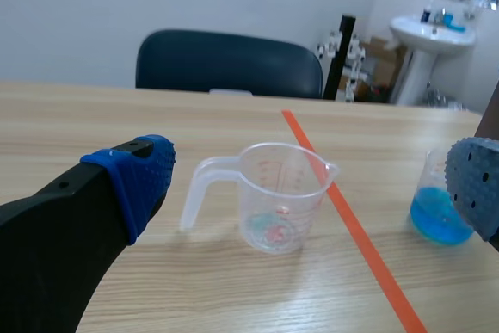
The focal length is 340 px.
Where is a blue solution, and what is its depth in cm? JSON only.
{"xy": [434, 217], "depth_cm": 38.6}
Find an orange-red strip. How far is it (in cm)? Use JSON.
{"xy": [411, 323], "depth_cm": 30.0}
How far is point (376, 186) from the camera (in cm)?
48.5
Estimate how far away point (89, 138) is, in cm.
45.7
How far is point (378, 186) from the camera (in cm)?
48.6
